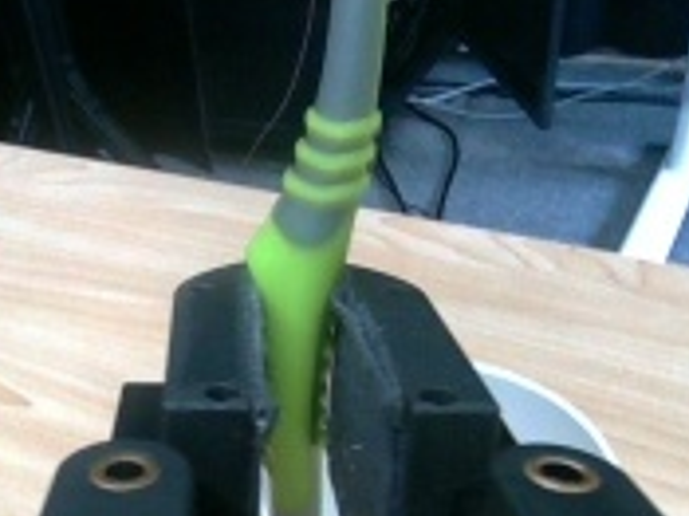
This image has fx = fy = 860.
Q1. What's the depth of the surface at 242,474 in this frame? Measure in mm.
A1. Looks like 76 millimeters.

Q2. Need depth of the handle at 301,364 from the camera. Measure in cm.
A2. 9.9 centimeters.

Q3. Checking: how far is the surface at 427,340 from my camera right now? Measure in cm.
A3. Maybe 8.9 centimeters.

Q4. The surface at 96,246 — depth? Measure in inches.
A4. 17.8 inches.

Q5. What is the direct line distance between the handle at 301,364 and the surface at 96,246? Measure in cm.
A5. Roughly 37.7 centimeters.

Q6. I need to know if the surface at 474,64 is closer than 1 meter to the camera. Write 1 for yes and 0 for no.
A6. 0

